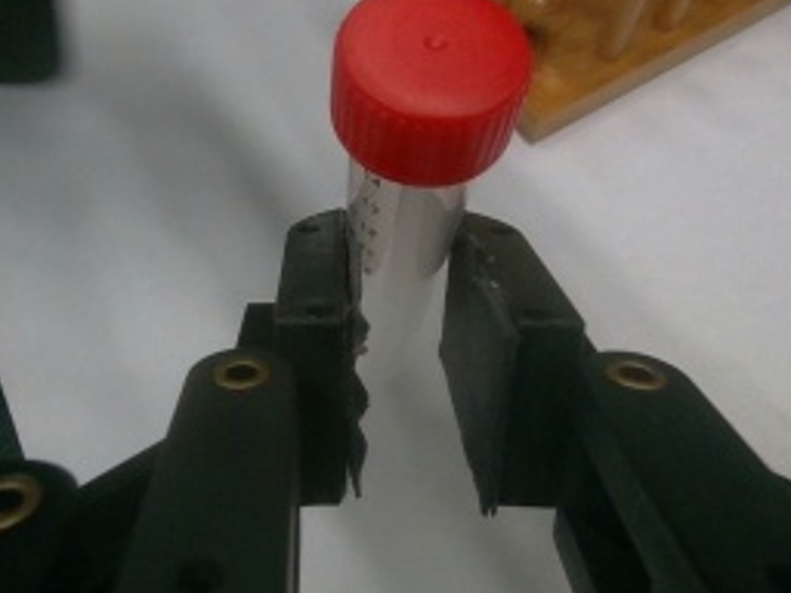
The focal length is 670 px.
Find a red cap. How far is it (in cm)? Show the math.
Position in the image: (431, 44)
Edge pixels: (335, 83), (529, 83)
Size in the image = 529 − 335 = 194 px
Actual size ≈ 1.6 cm
Distance = focal length × actual size / size in the image = 670 × 1.6 / 194 = 5.5 cm
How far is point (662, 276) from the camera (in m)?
0.225
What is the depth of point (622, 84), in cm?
26.1
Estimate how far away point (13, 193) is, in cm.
25.7
